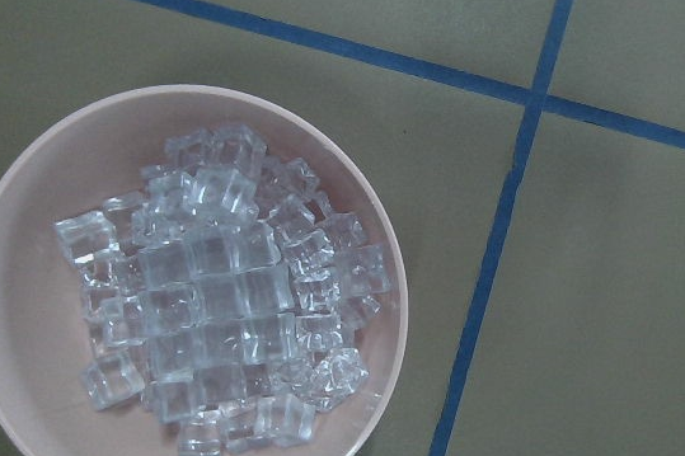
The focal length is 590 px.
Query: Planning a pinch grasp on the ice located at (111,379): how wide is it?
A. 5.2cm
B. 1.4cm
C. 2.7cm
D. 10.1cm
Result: C
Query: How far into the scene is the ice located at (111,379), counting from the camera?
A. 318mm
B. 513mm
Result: A
